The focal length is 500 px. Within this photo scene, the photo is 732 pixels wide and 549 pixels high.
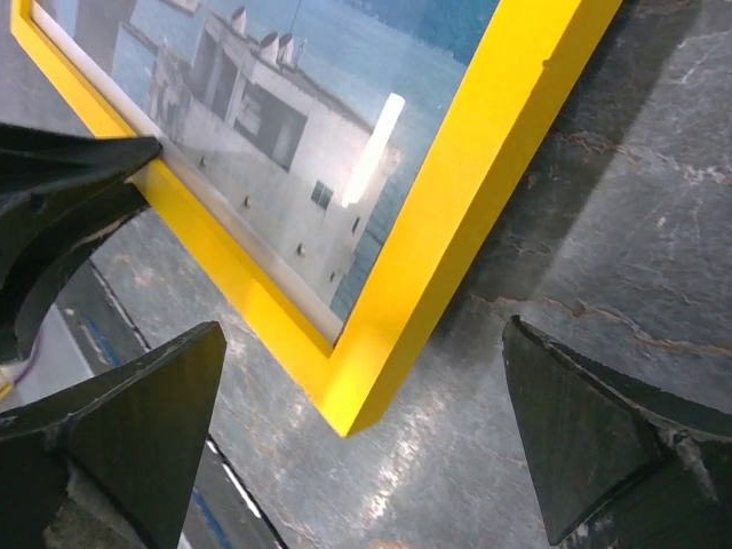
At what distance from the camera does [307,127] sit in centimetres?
21.2

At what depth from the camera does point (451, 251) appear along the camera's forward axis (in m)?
0.15

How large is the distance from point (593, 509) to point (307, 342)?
12.7cm

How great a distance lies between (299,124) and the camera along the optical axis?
0.702 feet

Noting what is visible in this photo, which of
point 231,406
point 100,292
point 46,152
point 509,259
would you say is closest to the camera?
point 509,259

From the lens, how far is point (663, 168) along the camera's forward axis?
0.13 metres

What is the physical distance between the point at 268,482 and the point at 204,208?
6.74 inches

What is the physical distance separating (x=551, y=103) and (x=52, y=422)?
133 mm

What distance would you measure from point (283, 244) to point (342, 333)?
58 mm

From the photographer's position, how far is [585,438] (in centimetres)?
9.3

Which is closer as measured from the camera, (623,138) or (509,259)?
(623,138)

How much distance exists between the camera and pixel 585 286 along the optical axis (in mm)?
152

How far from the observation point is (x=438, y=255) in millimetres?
149

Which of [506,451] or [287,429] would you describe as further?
[287,429]

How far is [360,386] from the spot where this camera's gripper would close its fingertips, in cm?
3.6

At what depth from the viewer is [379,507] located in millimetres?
234

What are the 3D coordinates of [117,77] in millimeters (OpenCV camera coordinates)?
(-160, -127, 316)

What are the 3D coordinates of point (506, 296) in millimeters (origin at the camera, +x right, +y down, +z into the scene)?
(48, 8, 171)

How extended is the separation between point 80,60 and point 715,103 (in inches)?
14.66

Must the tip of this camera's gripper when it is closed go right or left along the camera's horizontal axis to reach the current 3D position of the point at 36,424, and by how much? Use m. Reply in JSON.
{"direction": "left", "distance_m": 0.048}

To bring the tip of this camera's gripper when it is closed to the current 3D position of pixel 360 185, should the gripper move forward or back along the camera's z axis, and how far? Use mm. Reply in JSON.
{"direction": "forward", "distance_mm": 42}

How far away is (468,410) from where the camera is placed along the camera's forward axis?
7.45 inches

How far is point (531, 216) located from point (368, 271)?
0.06 meters

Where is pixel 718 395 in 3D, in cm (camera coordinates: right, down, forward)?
(9.5, 3.2, 13.1)

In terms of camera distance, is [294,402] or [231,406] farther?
[231,406]

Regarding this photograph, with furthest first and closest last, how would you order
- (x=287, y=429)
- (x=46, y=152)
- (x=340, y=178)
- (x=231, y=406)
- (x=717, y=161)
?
(x=231, y=406) → (x=287, y=429) → (x=46, y=152) → (x=340, y=178) → (x=717, y=161)

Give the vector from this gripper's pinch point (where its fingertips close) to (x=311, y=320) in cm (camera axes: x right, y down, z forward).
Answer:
(-2.1, 0.2, 5.6)
